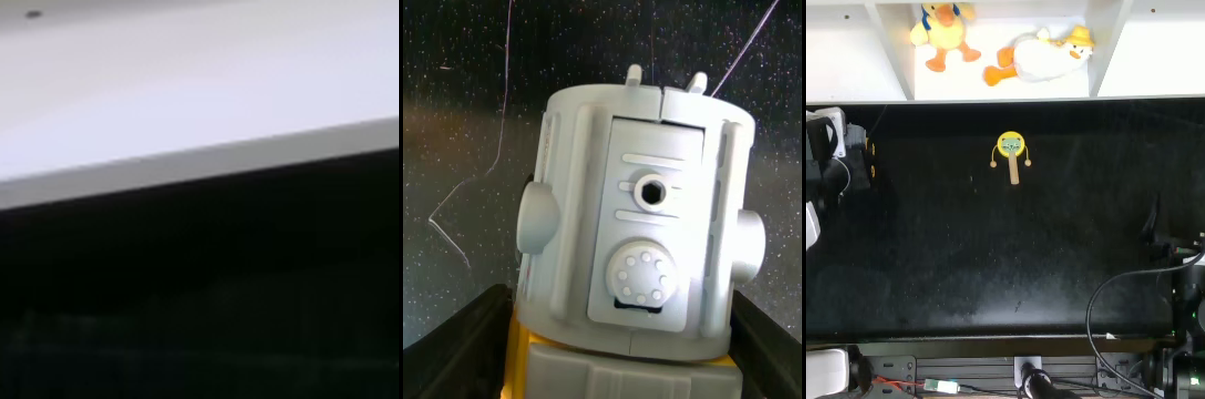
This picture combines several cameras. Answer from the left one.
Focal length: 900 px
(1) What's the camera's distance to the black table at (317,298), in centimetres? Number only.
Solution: 37.7
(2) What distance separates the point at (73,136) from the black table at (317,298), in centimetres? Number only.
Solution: 12.2
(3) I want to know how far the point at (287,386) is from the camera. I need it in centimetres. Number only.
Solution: 33.8
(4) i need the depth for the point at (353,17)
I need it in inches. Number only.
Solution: 16.3
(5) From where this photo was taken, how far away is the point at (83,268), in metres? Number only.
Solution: 0.402
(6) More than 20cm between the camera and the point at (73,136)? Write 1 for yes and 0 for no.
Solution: 1
